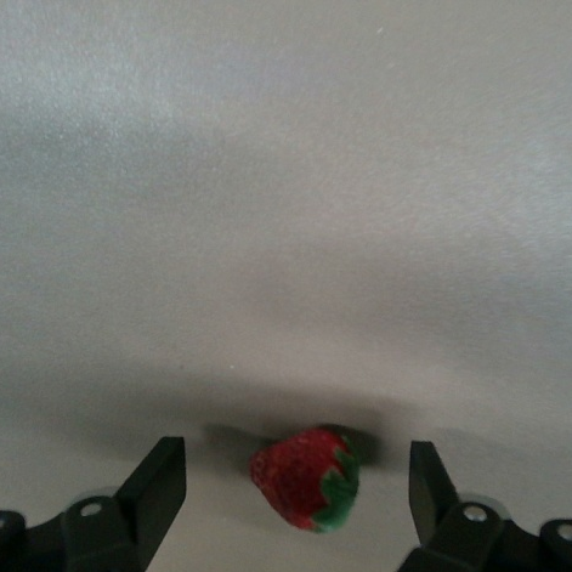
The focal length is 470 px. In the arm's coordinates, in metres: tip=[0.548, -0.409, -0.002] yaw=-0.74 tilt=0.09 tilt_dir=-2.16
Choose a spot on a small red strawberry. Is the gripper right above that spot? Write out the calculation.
Small red strawberry: at (305, 474)
Going straight down, the gripper lands at: (297, 474)
Gap right in the picture: about 0.004 m
Gap up in the picture: about 0.010 m
Picture right, in the arm's axes = (cos(yaw), sin(yaw)) = (cos(-0.74), sin(-0.74)) = (0.738, -0.674)
Picture up, in the arm's axes = (-sin(yaw), cos(yaw)) = (0.674, 0.738)
Move = gap right * picture right + gap up * picture up = 0.004 * (0.738, -0.674) + 0.010 * (0.674, 0.738) = (0.010, 0.005) m
New position = tip + move = (0.548, -0.409) + (0.010, 0.005) = (0.558, -0.404) m
Distance to move = sqrt(0.010^2 + 0.005^2) = 0.011 m
Lined up (within 0.02 m)? 0.011 < 0.02, so yes
